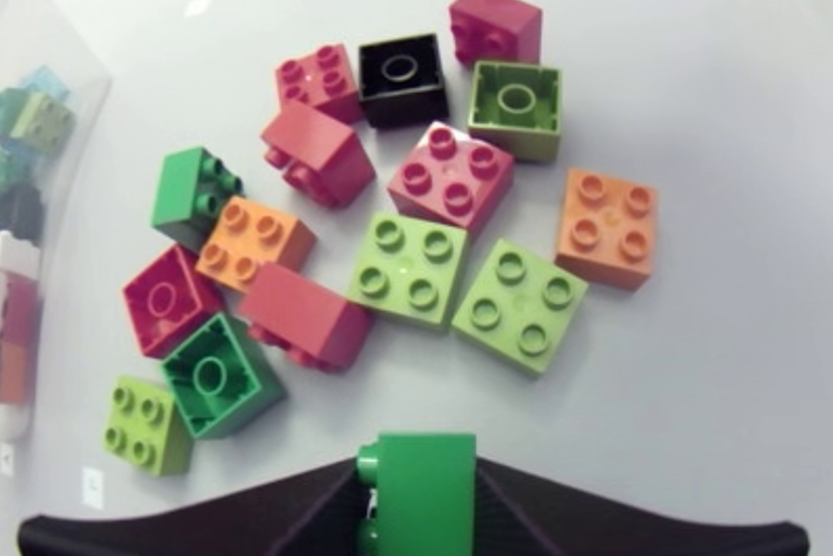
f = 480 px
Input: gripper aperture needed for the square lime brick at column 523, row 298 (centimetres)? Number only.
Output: 3.1
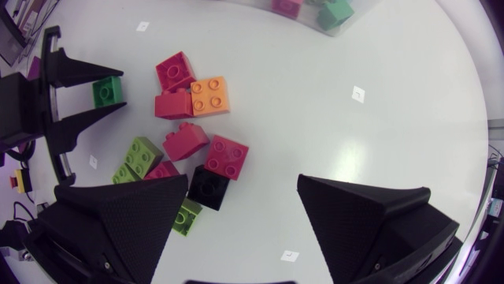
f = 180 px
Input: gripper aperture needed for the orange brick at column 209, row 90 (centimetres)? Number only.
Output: 3.1
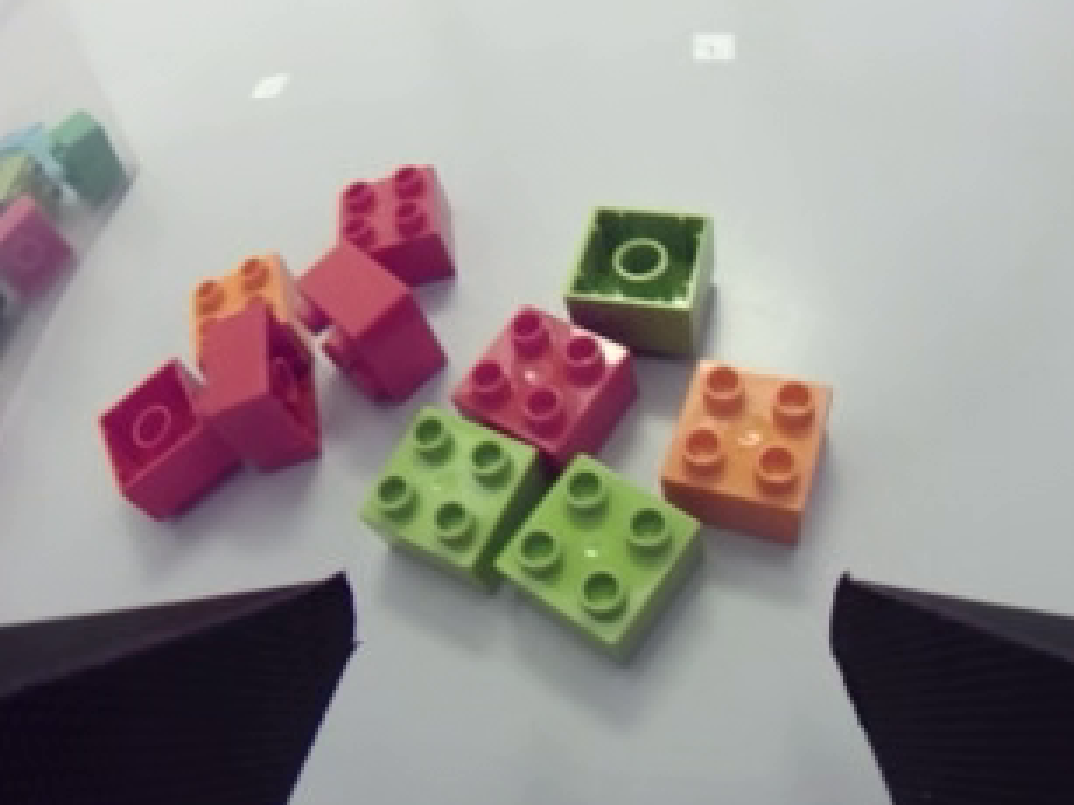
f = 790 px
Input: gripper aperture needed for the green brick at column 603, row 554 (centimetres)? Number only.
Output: 3.3
